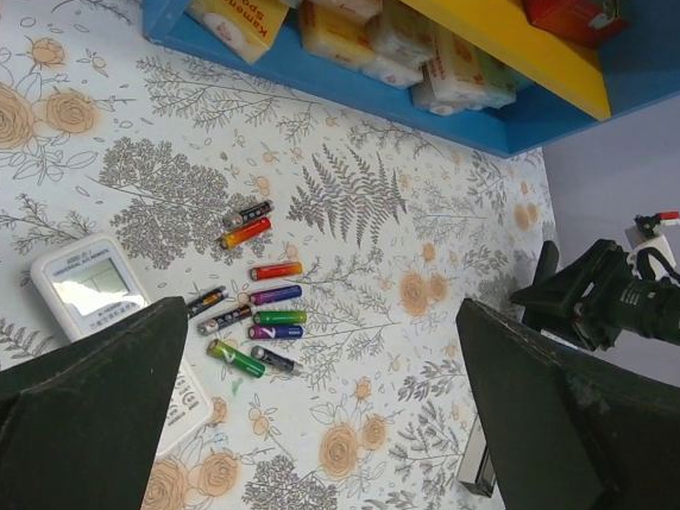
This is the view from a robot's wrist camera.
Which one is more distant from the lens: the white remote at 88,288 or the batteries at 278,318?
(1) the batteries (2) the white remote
1
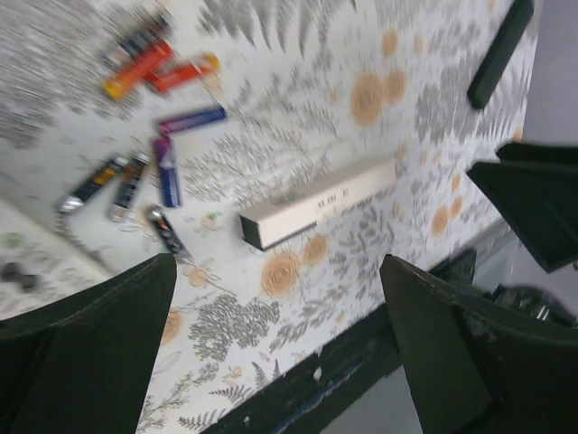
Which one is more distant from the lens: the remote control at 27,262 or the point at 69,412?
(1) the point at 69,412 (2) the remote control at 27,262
2
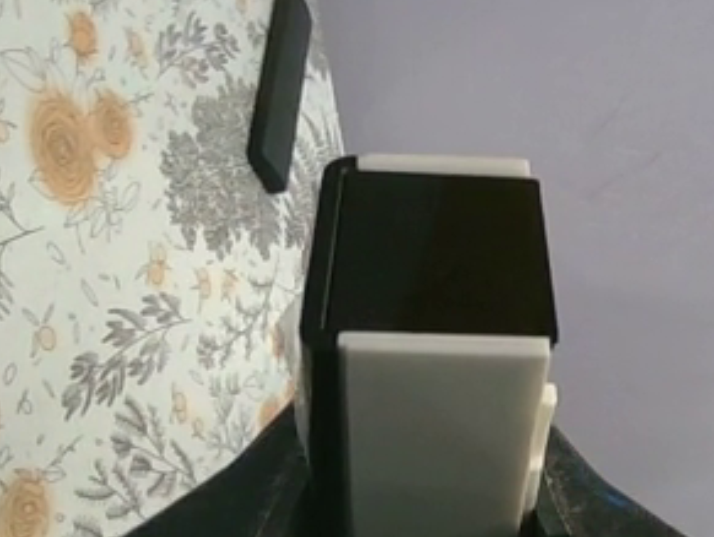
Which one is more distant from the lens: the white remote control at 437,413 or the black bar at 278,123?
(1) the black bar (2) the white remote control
1
